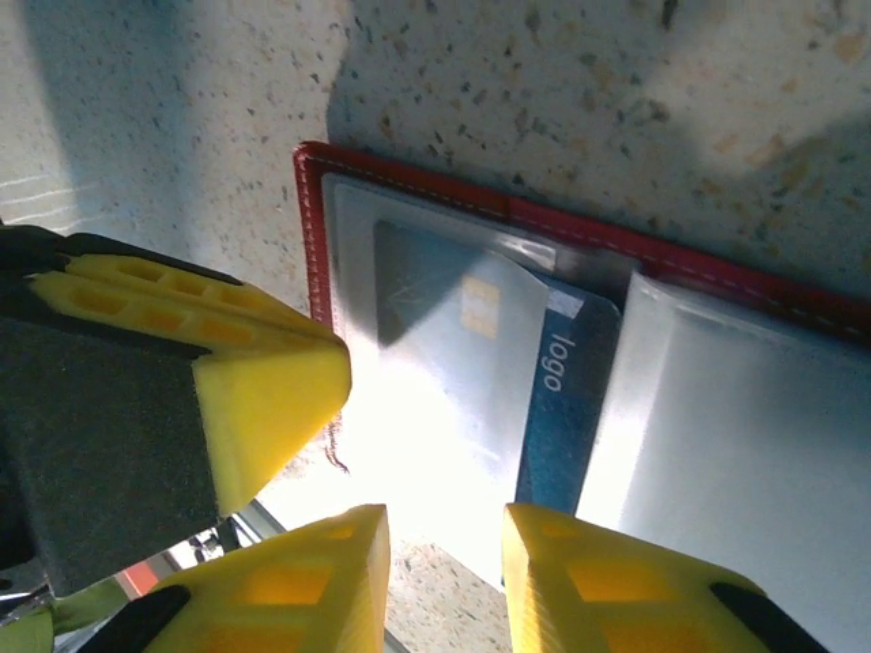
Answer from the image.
**Should a helper move the blue card near 561,408 left or right, as seen here, to put it in line with the gripper?**
left

**Which 3D move takes the pale card near 436,381 to the blue card near 561,408, stated as camera left/right, up/down and forward/back distances?**
right: 2 cm, down: 0 cm, back: 2 cm

